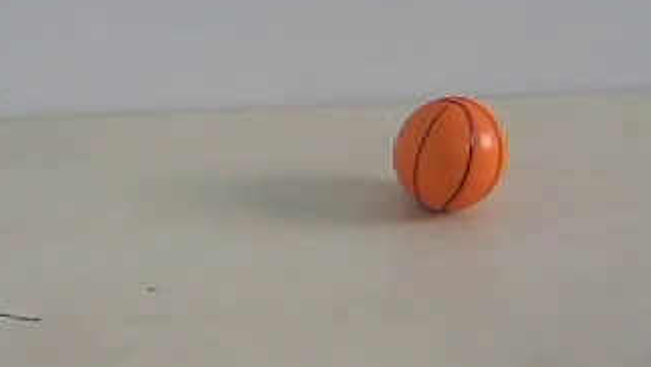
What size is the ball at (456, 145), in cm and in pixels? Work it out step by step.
Actual size ≈ 5.9 cm
Endpoints: (409, 194), (490, 112)
Apparent size = √((490 − 409)² + (194 − 112)²) = 115 px
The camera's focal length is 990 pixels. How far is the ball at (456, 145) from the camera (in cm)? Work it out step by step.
Depth = focal length × actual size / apparent size = 990 × 5.9 / 115 = 50.8 cm
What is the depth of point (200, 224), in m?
0.544
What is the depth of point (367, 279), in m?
0.491
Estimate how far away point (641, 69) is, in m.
0.666
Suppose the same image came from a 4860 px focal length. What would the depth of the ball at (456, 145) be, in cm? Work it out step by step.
Depth = focal length × actual size / apparent size = 4860 × 5.9 / 115 = 249.3 cm
